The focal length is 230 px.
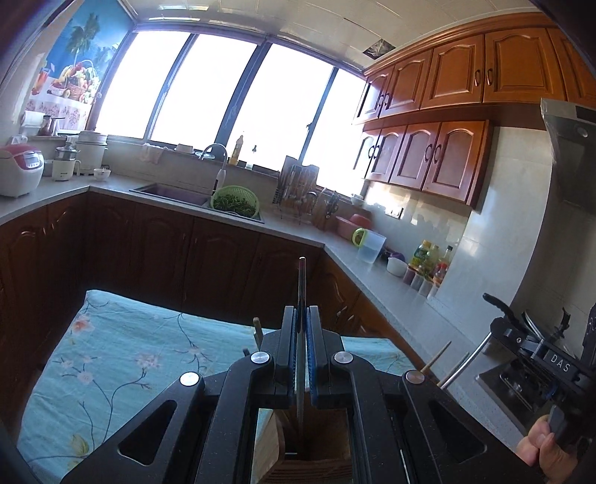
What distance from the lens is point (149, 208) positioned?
0.960 m

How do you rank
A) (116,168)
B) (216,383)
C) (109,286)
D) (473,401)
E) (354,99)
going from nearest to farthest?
(216,383) → (473,401) → (109,286) → (116,168) → (354,99)

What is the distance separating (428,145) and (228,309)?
1451 millimetres

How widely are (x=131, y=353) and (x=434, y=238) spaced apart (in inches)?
55.54

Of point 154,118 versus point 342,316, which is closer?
point 342,316

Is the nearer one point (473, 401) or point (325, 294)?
point (473, 401)

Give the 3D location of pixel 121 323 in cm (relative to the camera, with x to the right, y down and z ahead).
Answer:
(-33.6, 12.7, 31.4)

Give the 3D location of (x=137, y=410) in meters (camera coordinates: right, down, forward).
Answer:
(-0.222, 0.210, 0.194)

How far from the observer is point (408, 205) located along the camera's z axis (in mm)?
1460

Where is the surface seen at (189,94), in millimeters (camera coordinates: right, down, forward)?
(-910, -1298, 1340)

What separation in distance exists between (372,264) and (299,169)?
0.776 metres

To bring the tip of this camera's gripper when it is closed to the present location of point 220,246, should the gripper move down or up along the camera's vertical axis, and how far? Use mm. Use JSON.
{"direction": "up", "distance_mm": 78}

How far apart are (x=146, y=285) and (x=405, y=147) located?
1713 millimetres

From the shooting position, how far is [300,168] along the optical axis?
1.447 meters

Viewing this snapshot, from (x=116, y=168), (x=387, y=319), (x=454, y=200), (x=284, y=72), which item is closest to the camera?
(x=387, y=319)

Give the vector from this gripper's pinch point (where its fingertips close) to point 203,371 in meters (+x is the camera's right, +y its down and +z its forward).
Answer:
(-0.163, 0.156, 0.187)

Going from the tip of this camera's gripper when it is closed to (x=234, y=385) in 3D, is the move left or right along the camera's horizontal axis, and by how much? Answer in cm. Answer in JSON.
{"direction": "left", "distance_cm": 2.0}

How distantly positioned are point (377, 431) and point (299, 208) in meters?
1.550

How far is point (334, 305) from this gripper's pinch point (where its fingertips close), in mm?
928

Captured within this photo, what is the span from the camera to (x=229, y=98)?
4.736 feet

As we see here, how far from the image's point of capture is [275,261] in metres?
1.243

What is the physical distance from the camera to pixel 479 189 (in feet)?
2.324

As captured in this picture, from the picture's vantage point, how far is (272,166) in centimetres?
172.1

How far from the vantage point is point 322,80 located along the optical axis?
1.546m

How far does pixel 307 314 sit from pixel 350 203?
6.262 feet

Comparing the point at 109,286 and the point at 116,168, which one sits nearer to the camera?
the point at 109,286

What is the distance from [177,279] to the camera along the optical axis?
1.137 meters
